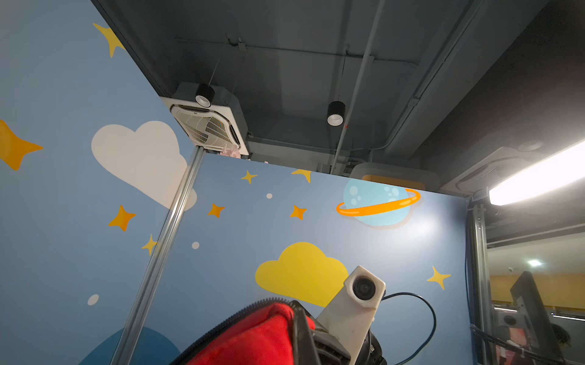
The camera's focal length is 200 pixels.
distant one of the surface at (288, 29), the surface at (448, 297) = The surface at (288, 29).
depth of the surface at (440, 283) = 63 cm.
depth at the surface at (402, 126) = 234 cm.
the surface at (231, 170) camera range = 79 cm.
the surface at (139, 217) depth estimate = 59 cm.
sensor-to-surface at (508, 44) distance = 150 cm.
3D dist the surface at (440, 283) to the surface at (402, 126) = 217 cm.
